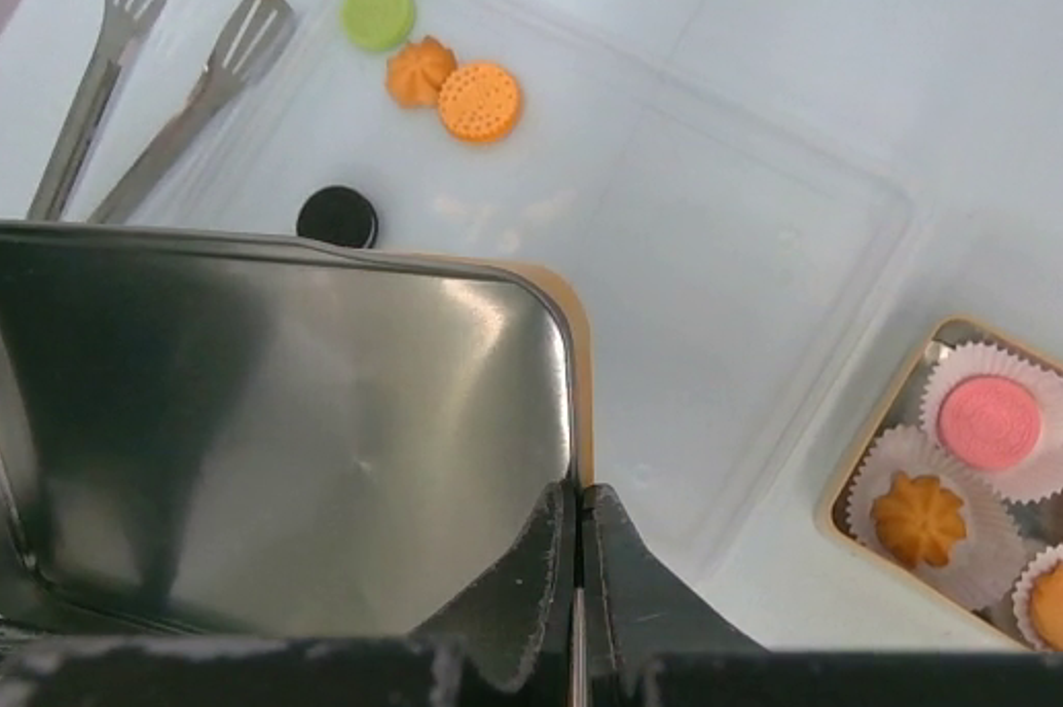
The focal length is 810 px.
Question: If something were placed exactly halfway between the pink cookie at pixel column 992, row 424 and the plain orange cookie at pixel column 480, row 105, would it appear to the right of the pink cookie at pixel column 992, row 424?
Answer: no

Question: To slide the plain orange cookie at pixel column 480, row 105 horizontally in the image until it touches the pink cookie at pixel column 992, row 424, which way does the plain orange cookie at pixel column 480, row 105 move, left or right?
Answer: right

